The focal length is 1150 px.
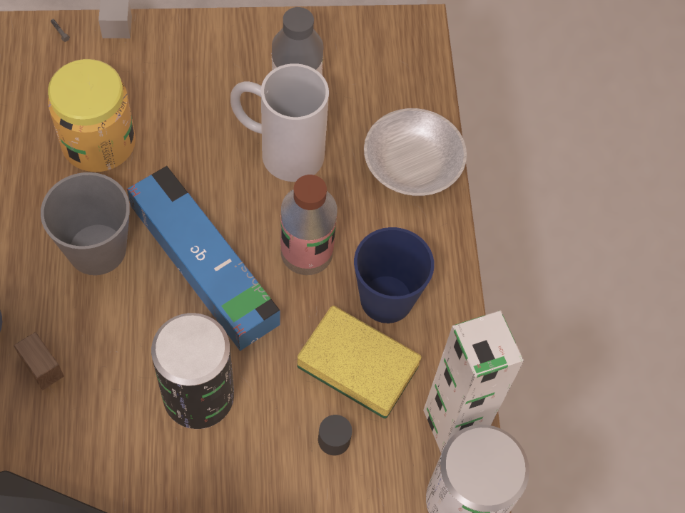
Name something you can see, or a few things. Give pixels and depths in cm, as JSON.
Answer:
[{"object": "cap", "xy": [335, 434], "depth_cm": 103.8}, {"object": "box", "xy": [204, 258], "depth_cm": 110.2}]

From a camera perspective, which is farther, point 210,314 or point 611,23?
point 611,23

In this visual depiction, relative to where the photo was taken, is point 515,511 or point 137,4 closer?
point 137,4

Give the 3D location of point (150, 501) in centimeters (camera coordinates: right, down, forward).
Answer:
(-17.2, 22.0, 103.0)

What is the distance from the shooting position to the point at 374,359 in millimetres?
1075

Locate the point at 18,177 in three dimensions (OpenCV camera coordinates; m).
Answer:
(-0.330, -0.081, 1.174)

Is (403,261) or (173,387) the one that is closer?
(173,387)

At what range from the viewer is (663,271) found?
2.00 metres

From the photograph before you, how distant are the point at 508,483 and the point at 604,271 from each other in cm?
111.2

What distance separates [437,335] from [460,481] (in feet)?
0.68

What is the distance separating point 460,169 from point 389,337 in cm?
20.4

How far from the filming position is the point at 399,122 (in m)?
1.21

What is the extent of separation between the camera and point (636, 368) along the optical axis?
1.92 meters

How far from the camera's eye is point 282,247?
1124 mm

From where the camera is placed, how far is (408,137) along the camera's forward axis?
121.5cm

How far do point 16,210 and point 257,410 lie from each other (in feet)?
1.06

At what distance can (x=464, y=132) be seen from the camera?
211.1cm

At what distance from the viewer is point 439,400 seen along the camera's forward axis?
1.01 metres
